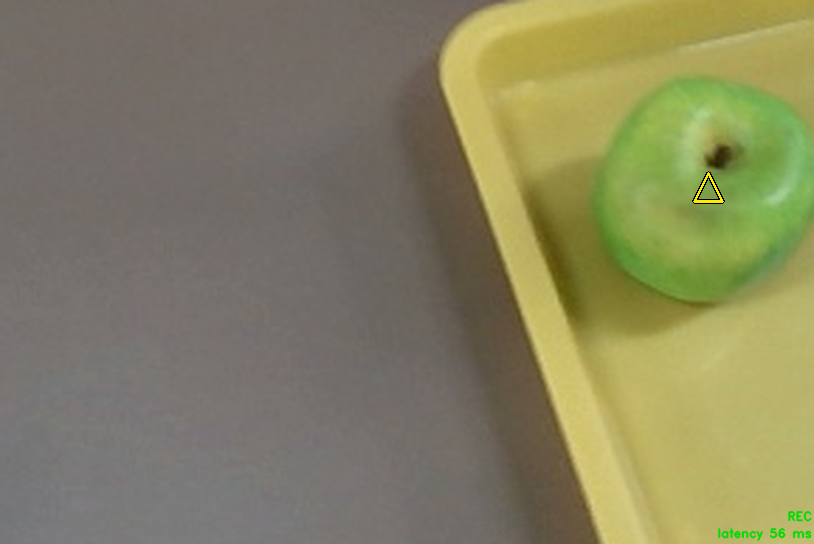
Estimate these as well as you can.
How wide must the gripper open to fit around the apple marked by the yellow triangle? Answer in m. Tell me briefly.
0.072m
